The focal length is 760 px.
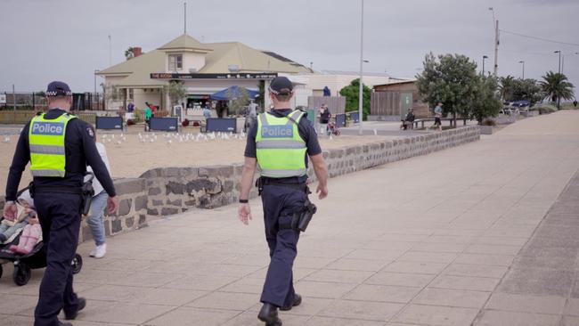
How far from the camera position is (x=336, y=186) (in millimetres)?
15883

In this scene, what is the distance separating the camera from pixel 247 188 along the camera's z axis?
240 inches

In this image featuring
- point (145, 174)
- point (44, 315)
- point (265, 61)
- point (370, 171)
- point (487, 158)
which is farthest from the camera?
point (265, 61)

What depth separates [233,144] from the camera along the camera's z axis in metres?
30.0

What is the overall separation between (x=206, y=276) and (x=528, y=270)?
318cm

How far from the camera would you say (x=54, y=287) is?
551cm

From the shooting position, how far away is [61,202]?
5613 millimetres

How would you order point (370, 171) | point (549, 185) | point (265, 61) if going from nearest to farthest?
point (549, 185) < point (370, 171) < point (265, 61)

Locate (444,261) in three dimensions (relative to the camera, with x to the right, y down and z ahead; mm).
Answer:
(1650, 1045, 8055)

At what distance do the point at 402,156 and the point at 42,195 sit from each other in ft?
61.5

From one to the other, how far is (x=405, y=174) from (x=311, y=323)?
13.1m

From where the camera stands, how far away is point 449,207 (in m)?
12.4

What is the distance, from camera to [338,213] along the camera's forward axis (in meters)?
11.9

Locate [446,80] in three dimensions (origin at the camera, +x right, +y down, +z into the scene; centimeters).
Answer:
(918, -481, 4431)

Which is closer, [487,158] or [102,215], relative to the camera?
[102,215]

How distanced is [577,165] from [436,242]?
1294cm

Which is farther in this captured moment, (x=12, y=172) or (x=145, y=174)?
(x=145, y=174)

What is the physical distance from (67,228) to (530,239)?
5810 millimetres

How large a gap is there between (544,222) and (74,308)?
22.7ft

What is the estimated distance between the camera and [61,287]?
218 inches

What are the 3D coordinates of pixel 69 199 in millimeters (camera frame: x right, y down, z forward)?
(-1641, 269, 5648)

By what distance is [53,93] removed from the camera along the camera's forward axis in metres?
5.80
